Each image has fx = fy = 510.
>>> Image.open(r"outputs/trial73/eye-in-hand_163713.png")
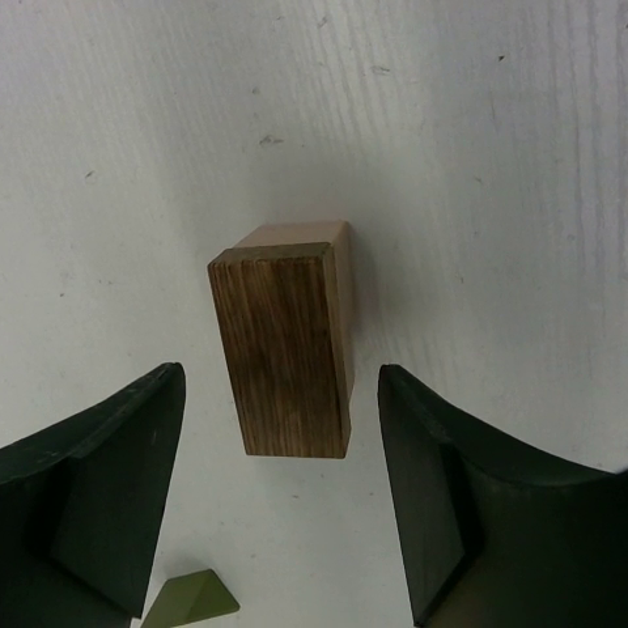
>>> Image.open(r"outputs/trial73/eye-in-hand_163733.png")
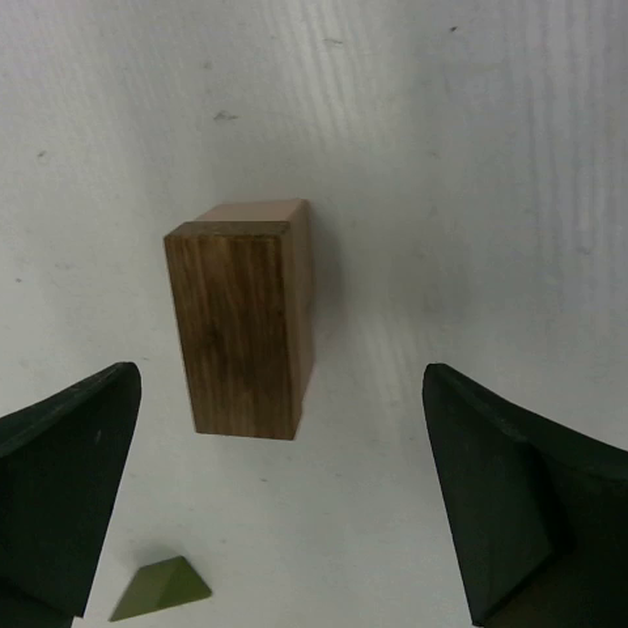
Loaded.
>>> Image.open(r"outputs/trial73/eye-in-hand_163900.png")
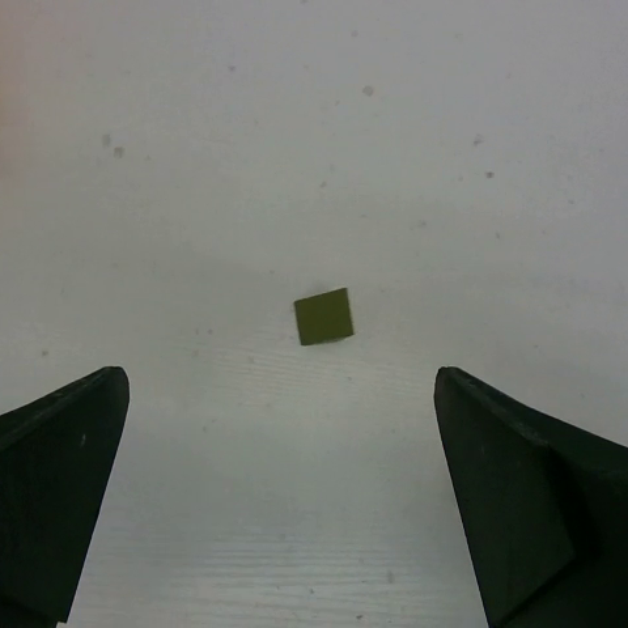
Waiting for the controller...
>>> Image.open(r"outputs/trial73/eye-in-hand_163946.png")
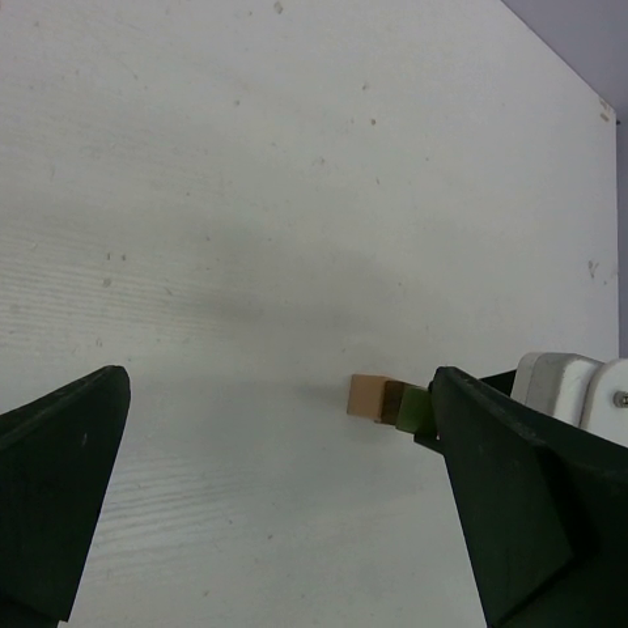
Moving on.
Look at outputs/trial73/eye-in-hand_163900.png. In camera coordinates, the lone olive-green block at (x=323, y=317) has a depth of 12.3 inches.
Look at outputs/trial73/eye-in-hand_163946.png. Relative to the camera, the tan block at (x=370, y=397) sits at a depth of 14.0 inches.
